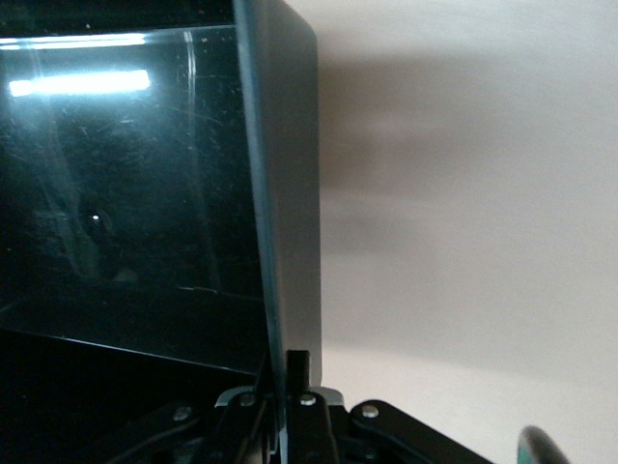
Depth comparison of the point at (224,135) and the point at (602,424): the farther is the point at (602,424).
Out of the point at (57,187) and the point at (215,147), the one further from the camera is the point at (57,187).
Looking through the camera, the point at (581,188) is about 227 mm away.
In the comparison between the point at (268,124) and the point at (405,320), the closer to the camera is the point at (268,124).
